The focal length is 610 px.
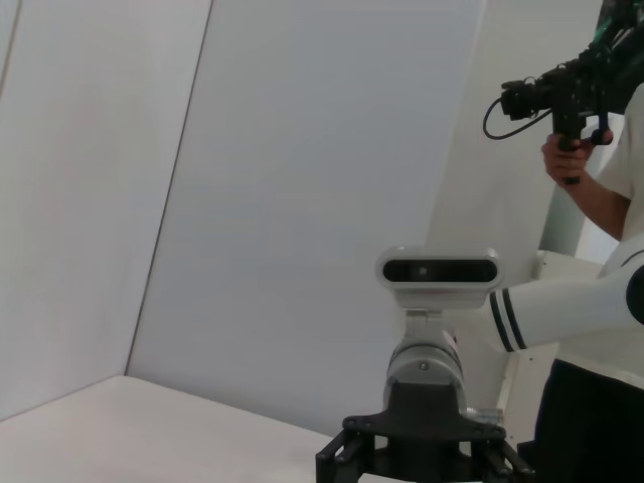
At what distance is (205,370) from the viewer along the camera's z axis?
916 mm

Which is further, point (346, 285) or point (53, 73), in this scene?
point (346, 285)

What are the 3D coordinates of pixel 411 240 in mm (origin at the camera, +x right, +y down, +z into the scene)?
(139, -5, 890)

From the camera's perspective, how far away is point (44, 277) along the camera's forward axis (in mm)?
670

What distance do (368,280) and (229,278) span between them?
20.5 centimetres

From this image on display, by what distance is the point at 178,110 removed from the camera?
87.4 cm

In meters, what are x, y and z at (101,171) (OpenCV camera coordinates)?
(-0.251, -0.085, 0.724)

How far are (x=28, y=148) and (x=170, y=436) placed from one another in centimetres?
37.6

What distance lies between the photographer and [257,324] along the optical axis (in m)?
0.908

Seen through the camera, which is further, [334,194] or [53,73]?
[334,194]

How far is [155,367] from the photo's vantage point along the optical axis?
924 millimetres

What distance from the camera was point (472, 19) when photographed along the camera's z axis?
88.8cm

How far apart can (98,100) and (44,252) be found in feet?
0.580

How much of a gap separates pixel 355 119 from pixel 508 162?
1.113 meters

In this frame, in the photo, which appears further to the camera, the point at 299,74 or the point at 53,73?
the point at 299,74

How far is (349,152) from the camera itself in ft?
2.926

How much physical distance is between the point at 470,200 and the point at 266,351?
114.9 centimetres

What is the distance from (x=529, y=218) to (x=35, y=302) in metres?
1.522

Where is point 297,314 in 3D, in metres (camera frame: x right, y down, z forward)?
(-0.027, 0.104, 0.903)

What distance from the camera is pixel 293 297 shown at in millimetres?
901

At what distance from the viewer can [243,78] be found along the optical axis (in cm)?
90.0
